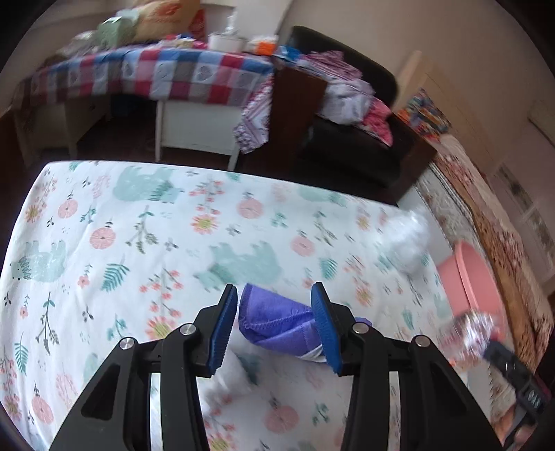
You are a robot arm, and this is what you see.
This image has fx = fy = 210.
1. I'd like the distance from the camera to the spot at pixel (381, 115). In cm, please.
around 90 centimetres
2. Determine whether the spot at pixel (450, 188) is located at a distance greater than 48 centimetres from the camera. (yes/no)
yes
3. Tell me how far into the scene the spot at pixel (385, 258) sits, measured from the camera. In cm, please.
around 23 centimetres
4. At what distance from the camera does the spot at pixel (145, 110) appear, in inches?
around 39 inches
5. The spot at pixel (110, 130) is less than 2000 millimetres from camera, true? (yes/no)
yes
